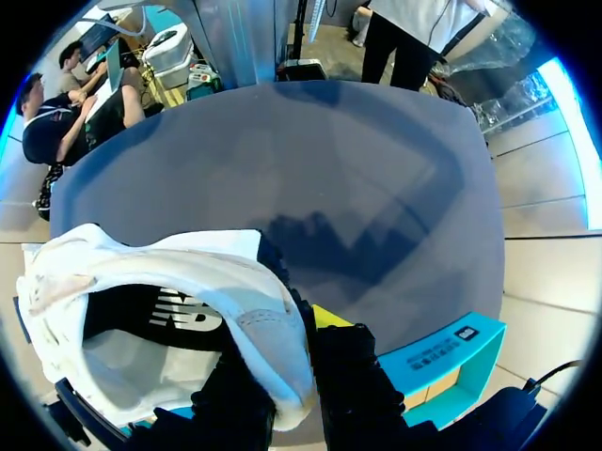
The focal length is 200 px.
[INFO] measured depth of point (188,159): 340 mm
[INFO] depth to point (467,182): 388 mm
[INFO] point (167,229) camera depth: 332 mm
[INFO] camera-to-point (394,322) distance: 355 mm
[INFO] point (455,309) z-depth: 368 mm
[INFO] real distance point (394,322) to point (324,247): 229 mm
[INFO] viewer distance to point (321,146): 360 mm
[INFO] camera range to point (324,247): 351 mm
